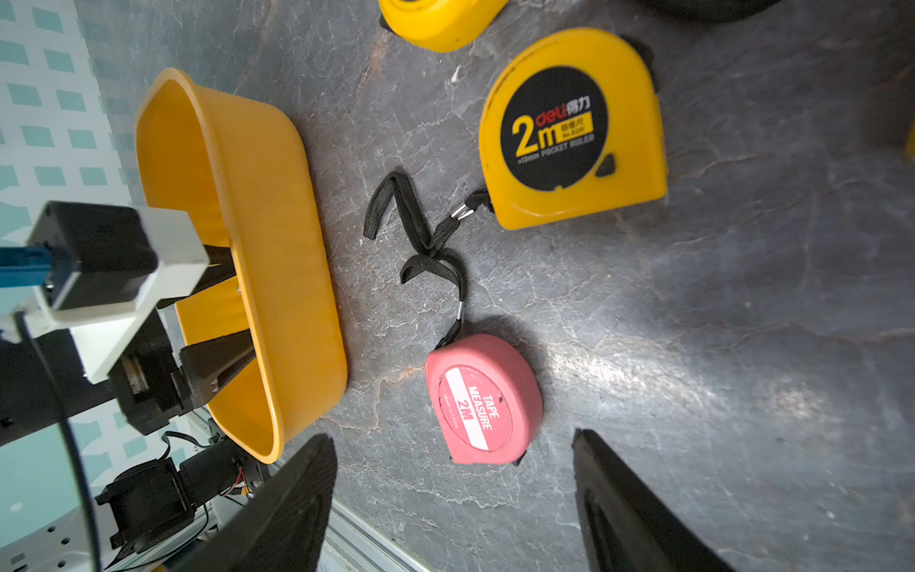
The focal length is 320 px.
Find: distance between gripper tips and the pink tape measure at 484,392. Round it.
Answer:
6 cm
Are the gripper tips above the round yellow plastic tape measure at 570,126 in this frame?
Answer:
no
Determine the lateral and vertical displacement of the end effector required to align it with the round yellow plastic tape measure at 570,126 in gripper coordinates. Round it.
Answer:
4 cm right; 8 cm up
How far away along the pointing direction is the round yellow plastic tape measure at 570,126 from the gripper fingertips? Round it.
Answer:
5 cm
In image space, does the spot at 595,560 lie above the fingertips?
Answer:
no
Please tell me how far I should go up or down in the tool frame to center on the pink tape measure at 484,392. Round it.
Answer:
3 cm down
